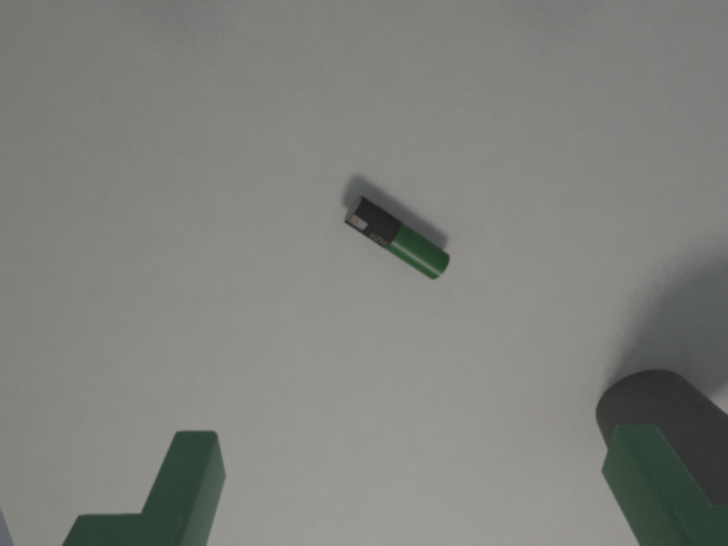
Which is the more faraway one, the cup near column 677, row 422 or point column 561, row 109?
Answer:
the cup near column 677, row 422
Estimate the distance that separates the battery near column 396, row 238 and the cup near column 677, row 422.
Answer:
161mm
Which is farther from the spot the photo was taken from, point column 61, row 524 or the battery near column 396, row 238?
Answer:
point column 61, row 524
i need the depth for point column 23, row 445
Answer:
290mm
